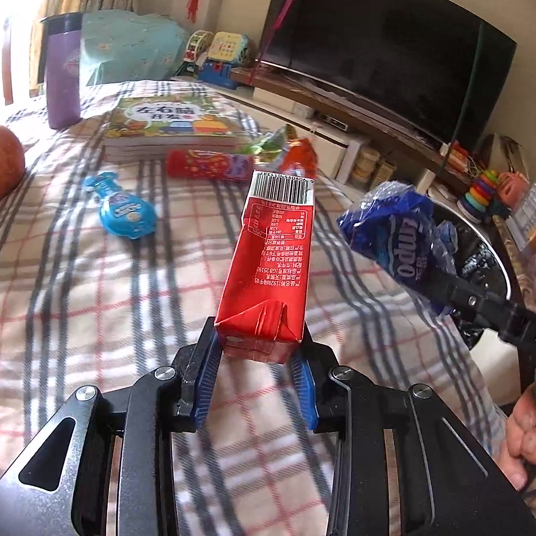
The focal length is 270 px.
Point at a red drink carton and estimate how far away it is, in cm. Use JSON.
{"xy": [272, 265], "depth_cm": 10.2}
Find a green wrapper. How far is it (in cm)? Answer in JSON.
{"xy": [272, 143], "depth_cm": 32.0}
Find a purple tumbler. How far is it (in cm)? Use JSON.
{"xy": [62, 73], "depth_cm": 25.8}
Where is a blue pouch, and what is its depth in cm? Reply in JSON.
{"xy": [123, 210], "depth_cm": 19.3}
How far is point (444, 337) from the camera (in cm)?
19.0
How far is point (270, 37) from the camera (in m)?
0.987
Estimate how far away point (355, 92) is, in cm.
106.7
